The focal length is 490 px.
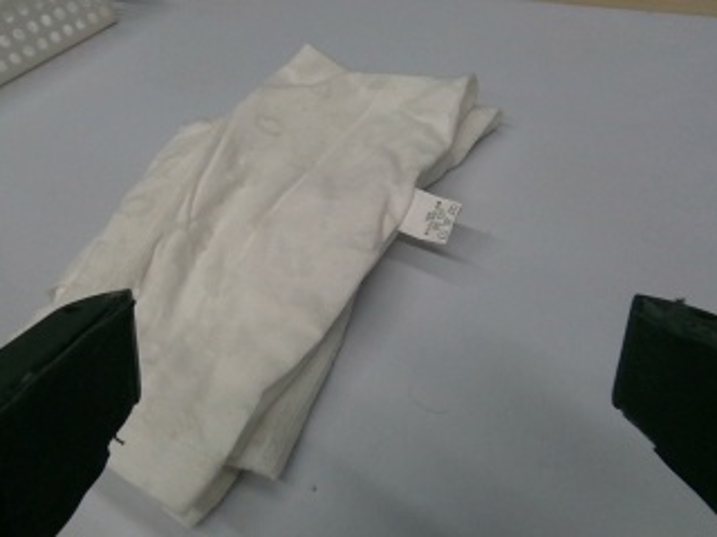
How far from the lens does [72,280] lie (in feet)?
0.65

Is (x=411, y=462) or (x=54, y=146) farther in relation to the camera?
(x=54, y=146)

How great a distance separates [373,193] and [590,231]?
9.7cm

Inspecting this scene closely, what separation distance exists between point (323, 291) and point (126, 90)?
28.9cm

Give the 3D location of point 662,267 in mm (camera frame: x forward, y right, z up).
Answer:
(203, 122, 0)

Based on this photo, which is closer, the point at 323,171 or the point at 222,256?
the point at 222,256

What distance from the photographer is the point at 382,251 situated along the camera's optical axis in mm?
208

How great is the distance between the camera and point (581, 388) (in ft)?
0.57

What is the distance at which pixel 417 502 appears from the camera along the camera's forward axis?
0.16 metres

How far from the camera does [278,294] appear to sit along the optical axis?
0.649 ft

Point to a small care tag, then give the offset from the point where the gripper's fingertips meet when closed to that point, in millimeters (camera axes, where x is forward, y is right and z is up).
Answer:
[435,218], offset (100, 32, 28)

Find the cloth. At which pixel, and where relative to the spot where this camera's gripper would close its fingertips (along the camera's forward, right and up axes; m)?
(265, 278), offset (0.092, -0.041, 0.002)

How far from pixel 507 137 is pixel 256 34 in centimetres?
25.0

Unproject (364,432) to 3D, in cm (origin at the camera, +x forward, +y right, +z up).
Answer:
(17.5, 0.2, -5.9)

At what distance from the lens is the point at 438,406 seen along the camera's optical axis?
0.582ft

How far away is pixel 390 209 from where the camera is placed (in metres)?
0.22

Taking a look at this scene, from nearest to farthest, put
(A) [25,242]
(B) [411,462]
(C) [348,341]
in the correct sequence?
(B) [411,462]
(C) [348,341]
(A) [25,242]

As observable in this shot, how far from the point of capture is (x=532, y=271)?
21.0cm

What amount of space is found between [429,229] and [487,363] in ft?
0.20
